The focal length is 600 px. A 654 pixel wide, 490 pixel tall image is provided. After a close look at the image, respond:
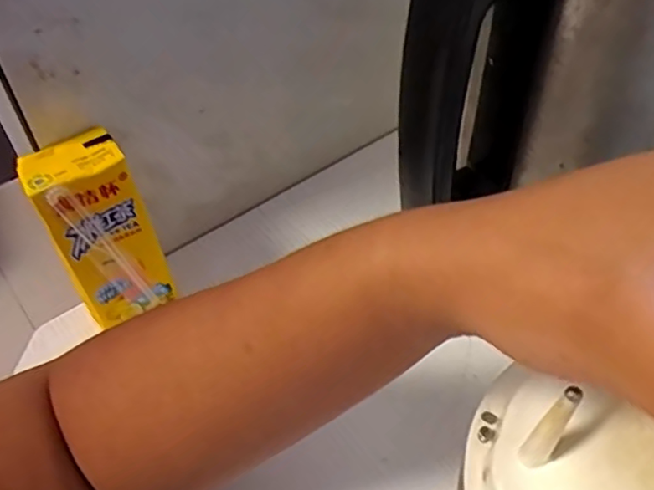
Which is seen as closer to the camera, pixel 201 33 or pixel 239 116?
pixel 201 33

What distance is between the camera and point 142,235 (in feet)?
1.18

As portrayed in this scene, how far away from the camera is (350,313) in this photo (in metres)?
0.19

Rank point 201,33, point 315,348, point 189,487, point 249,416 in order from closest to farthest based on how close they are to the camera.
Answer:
point 315,348 → point 249,416 → point 189,487 → point 201,33

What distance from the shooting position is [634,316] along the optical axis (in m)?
0.14

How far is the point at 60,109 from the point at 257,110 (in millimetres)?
133

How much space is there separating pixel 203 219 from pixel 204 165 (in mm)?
50

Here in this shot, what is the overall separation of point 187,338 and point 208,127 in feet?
0.67

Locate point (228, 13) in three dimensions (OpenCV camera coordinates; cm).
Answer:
(-6.0, -14.0, 35.8)

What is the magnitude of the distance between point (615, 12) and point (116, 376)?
0.28m

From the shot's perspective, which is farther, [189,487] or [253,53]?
[253,53]

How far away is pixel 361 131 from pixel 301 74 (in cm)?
9.6

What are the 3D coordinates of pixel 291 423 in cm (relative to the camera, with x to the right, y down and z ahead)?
(-1.5, 7.3, 24.4)

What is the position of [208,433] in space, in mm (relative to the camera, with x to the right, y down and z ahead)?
(-47, 75, 234)

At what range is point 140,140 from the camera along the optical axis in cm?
37.7

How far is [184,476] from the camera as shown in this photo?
0.25 meters

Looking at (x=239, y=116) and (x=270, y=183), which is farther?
(x=270, y=183)

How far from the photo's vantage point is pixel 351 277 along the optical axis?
0.19m

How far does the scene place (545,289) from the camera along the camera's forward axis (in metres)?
0.15

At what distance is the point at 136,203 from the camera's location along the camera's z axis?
343 mm

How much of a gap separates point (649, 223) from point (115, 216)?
27.8 cm

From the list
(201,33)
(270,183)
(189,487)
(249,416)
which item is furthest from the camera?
(270,183)

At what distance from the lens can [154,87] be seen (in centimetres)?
36.4
